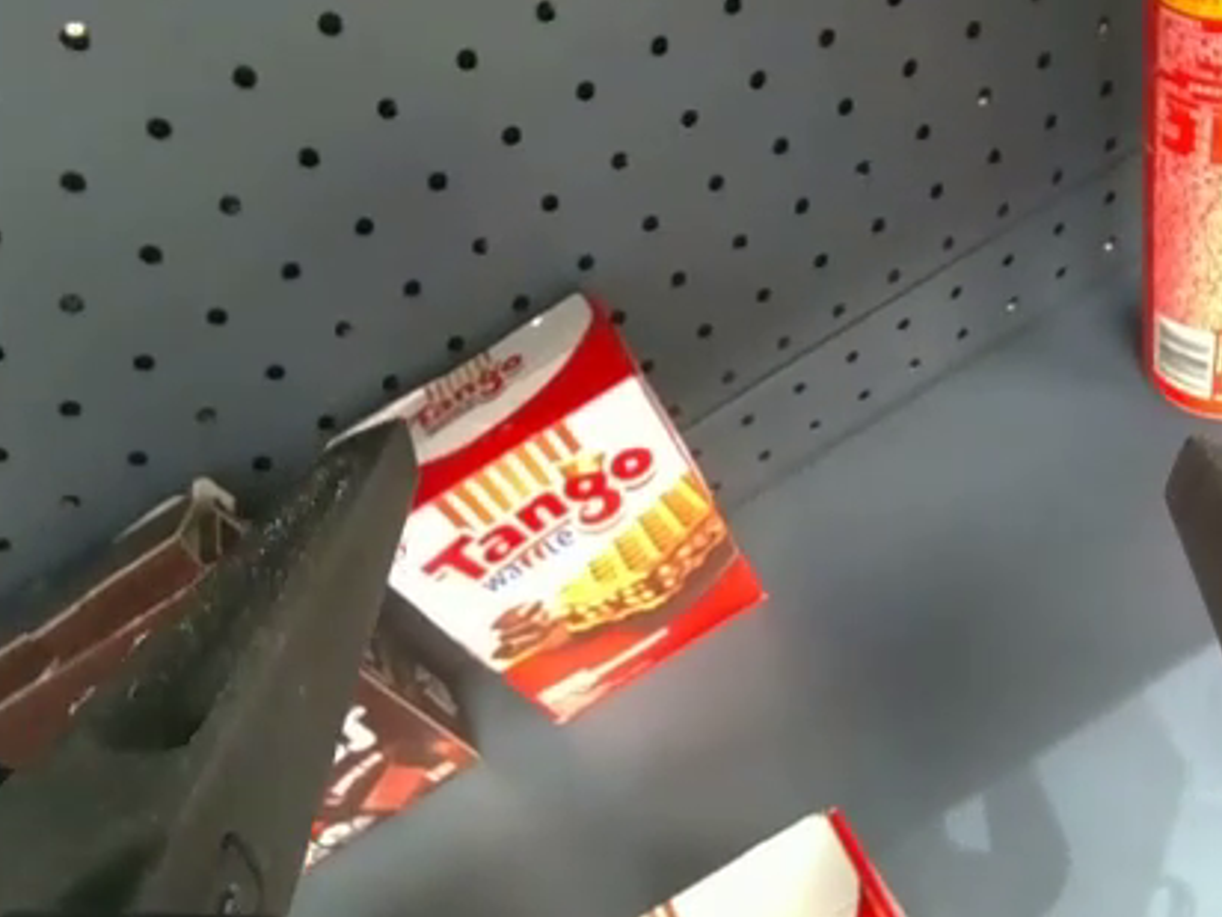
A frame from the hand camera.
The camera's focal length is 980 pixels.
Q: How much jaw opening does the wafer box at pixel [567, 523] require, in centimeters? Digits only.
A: 9.9
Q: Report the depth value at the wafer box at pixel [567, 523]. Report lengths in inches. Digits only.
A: 12.6
